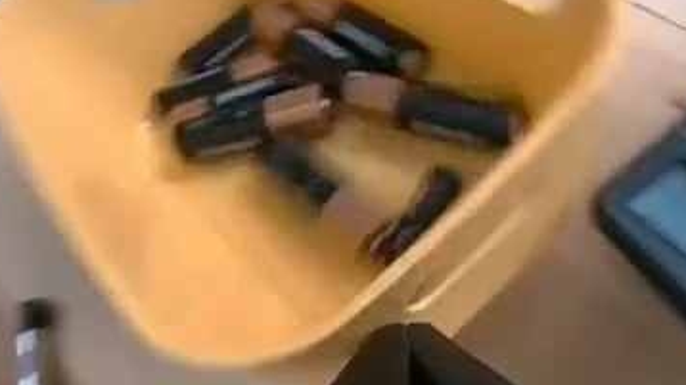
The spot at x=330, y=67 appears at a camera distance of 19.5 cm.
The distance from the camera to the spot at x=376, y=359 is 8.6 cm.
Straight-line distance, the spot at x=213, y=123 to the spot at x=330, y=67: 4.1 cm.
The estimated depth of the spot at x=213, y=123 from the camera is 20.0 cm.
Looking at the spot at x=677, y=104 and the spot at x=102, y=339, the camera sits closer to the spot at x=677, y=104.
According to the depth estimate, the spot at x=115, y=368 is 21.8 cm from the camera.
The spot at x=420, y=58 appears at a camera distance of 19.3 cm.
